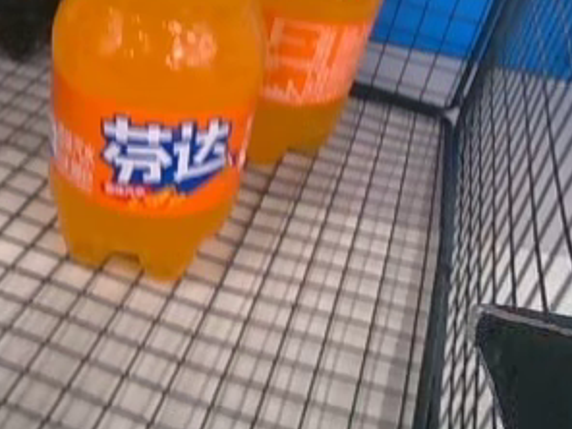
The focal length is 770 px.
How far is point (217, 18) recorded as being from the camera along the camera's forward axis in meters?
0.22

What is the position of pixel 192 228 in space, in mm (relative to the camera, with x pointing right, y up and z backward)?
(-31, -5, -253)

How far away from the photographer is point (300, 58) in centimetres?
31.4

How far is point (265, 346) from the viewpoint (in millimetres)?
247

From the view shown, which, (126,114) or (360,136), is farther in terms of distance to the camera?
(360,136)

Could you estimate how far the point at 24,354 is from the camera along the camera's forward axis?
0.22 metres

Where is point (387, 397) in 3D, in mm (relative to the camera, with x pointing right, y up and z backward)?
(31, -57, -241)

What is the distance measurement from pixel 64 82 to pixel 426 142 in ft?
0.68

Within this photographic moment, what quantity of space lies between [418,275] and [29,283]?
0.469ft

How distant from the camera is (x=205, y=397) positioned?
0.22 metres

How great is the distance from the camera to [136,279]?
10.05 inches

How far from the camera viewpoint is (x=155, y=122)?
21.8 cm

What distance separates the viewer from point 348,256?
0.971 feet

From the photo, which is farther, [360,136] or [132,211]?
[360,136]

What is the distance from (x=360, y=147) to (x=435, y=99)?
0.07 metres

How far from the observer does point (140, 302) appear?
24.7 cm

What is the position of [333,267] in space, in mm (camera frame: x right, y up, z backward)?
(17, -20, -289)

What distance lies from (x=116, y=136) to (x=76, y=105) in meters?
0.01

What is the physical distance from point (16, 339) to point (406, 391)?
0.12 m

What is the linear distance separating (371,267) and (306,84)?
83 mm
